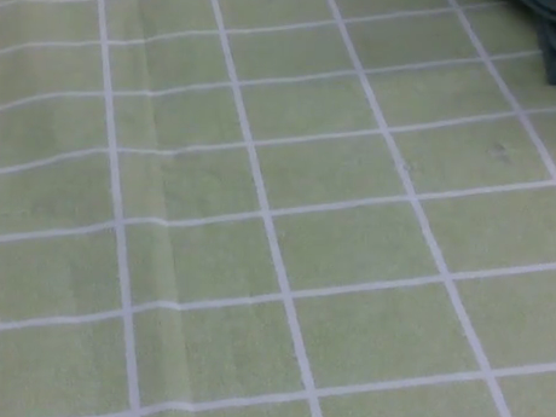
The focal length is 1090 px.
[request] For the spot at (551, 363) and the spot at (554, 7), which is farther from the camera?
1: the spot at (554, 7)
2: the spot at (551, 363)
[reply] 1: the spot at (554, 7)
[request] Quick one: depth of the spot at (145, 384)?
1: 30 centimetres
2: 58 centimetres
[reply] 1: 30 centimetres
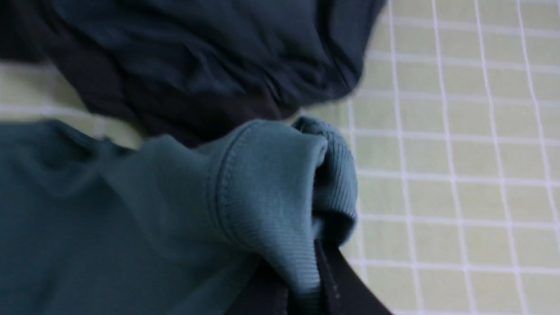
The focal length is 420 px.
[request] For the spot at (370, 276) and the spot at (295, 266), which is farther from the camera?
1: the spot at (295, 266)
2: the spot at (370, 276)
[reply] 2: the spot at (370, 276)
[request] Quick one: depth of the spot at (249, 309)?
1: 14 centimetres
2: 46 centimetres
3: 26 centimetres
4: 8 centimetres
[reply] 4: 8 centimetres
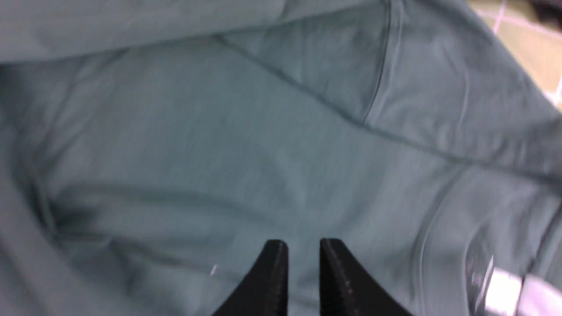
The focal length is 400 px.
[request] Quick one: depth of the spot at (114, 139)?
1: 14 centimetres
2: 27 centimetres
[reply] 2: 27 centimetres
